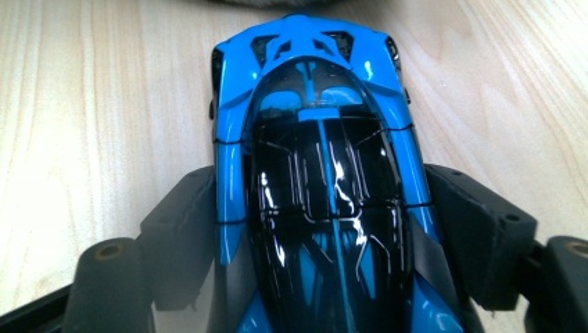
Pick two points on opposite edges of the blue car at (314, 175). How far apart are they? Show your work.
Actual span ≈ 5.5 cm
Edge pixels: (217, 180), (423, 171)
Span in pixels = sqrt((423 - 217)^2 + (180 - 171)^2) = 206 px
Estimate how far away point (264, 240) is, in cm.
6.7
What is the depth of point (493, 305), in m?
0.065
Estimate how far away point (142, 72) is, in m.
0.133
